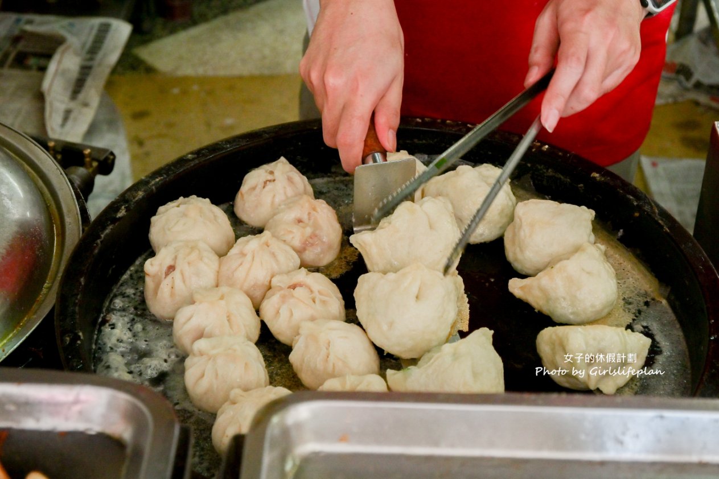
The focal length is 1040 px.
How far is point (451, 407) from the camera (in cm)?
62.9
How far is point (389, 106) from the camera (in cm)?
92.0
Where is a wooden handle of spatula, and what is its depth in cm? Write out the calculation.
Position in the image: (372, 145)
Opposite edges: (372, 114), (374, 162)
Size in the image = sqrt((374 - 372)^2 + (162 - 114)^2) = 48 px
True size: about 4.3 cm
Distance from the camera = focal length * true size / size in the image = 1040 * 4.3 / 48 = 93.2 cm
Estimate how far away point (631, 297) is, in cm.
92.2
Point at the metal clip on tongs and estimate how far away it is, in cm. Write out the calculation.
Position in the image: (467, 147)
Opposite edges: (376, 222), (553, 68)
Size in the image = sqrt((553 - 376)^2 + (222 - 68)^2) = 235 px
True size: about 19.8 cm
Distance from the camera = focal length * true size / size in the image = 1040 * 19.8 / 235 = 87.6 cm
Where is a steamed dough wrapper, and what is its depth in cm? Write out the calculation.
Position in the image: (454, 367)
Opposite edges: (387, 382), (500, 359)
Size in the image = sqrt((500 - 387)^2 + (382 - 359)^2) = 115 px
True size: about 9.3 cm
Distance from the camera = focal length * true size / size in the image = 1040 * 9.3 / 115 = 84.1 cm
